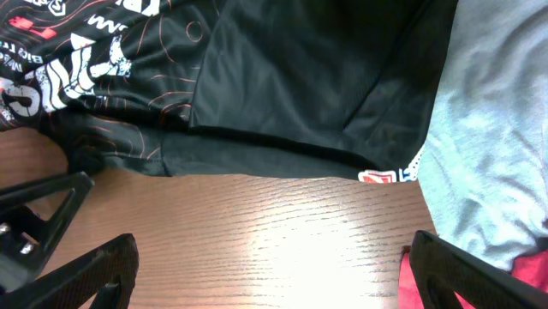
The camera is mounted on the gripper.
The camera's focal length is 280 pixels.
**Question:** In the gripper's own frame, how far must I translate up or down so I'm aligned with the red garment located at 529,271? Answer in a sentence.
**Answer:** The TCP, moving up or down in the gripper's own frame to center on the red garment located at 529,271, needs to go 0.070 meters down.

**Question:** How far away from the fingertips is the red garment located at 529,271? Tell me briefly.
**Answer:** Around 0.187 meters, I'd say.

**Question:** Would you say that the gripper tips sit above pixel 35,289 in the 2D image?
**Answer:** Yes.

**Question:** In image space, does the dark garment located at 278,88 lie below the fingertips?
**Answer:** No.

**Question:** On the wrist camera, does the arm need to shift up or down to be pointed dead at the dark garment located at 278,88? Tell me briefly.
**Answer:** Looks like up.

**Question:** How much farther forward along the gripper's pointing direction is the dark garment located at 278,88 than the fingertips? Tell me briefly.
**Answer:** Something like 0.148 meters.

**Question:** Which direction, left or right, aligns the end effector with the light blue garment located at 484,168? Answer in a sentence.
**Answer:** I'd say right.

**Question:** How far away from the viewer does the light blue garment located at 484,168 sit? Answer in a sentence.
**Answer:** The camera is 0.185 meters from the light blue garment located at 484,168.

